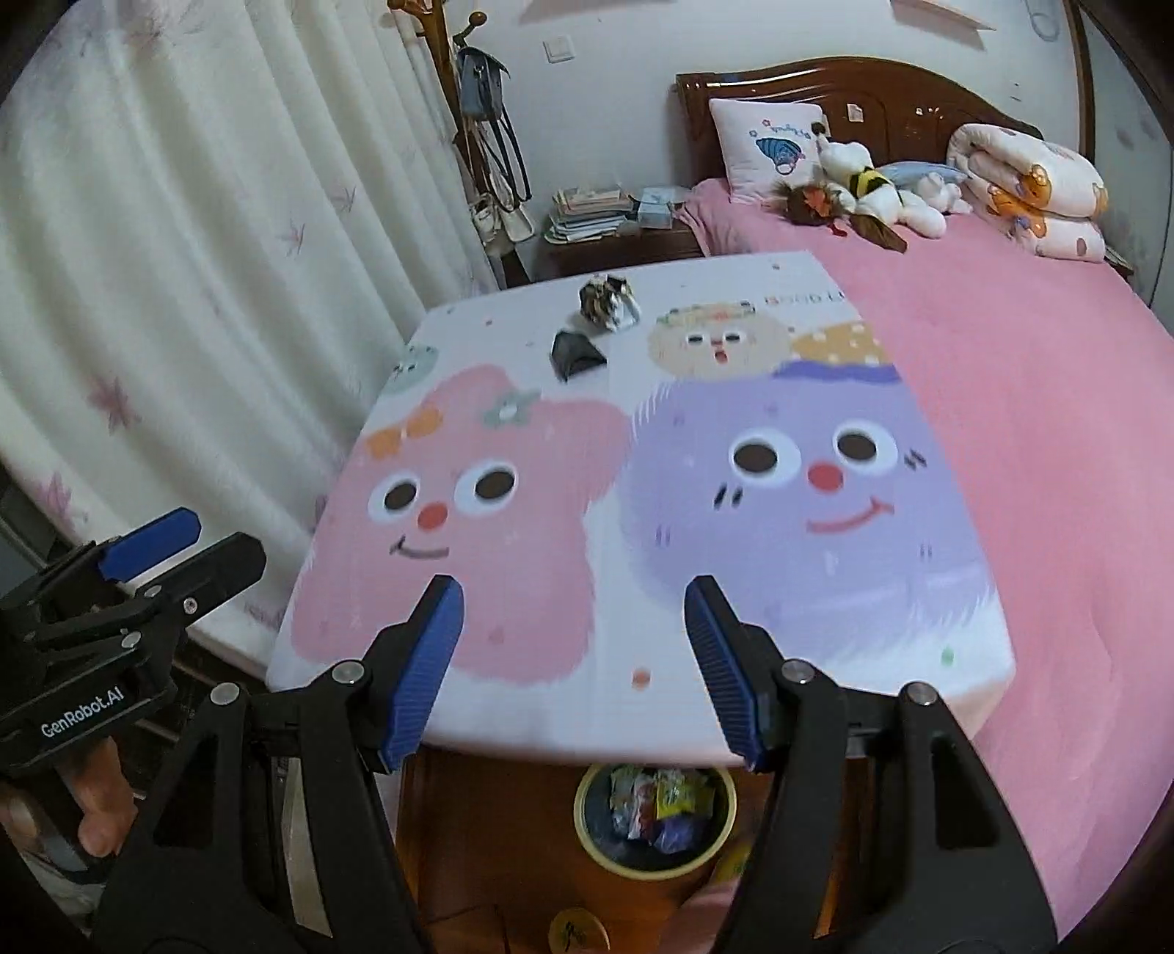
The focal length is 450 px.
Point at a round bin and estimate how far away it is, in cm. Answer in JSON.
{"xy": [655, 815], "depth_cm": 62.7}
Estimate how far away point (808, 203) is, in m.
1.06
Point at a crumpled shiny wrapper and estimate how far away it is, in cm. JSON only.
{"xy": [607, 297], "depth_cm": 58.1}
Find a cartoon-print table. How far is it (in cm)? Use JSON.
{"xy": [661, 683], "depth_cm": 31.0}
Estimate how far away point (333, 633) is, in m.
0.40
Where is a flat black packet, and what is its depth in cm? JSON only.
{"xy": [575, 354], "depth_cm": 55.4}
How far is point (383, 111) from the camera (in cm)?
72.8
